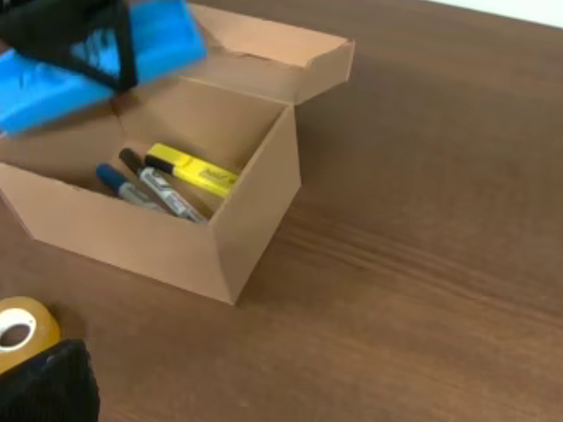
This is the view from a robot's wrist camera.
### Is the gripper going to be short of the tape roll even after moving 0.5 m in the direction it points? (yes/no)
no

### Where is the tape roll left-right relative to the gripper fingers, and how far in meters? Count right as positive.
-0.266

